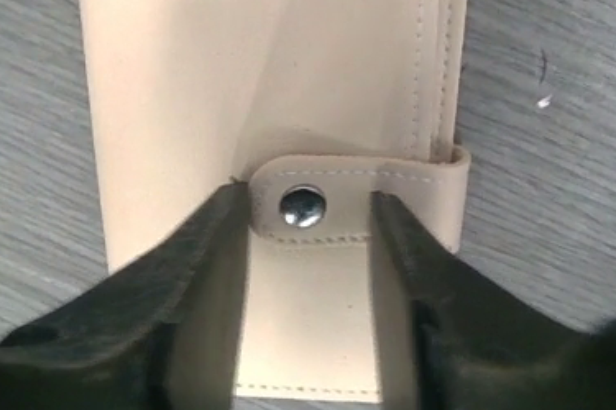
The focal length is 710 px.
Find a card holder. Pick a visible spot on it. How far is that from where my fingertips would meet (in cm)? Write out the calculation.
Where the fingertips would meet: pixel (303, 209), depth ≈ 14.9 cm
Card holder: pixel (271, 56), depth ≈ 14.0 cm
Forward = object depth − fingertip depth = 14.0 − 14.9 = -0.9 cm
Right of the fingertips ≈ -0.6 cm
Down from the fingertips ≈ -3.1 cm
Distance = √(forward² + right² + down²) = √((-0.9)² + (-0.6)² + (-3.1)²) = 3.3 cm
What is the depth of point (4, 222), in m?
0.18
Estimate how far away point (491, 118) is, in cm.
15.6
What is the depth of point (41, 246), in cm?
18.5
